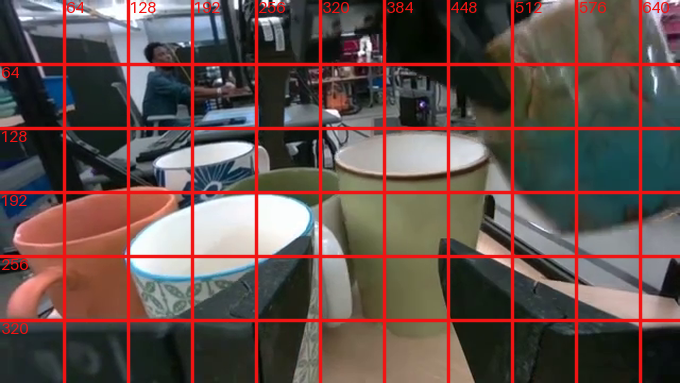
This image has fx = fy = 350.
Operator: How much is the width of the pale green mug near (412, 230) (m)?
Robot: Close to 0.075 m.
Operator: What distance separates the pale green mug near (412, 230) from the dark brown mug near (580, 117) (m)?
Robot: Straight line: 0.100 m.
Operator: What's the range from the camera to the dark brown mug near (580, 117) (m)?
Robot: It's roughly 0.169 m from the lens.
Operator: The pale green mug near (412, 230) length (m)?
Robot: I'd guess 0.132 m.
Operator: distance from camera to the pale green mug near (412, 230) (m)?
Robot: Around 0.178 m.
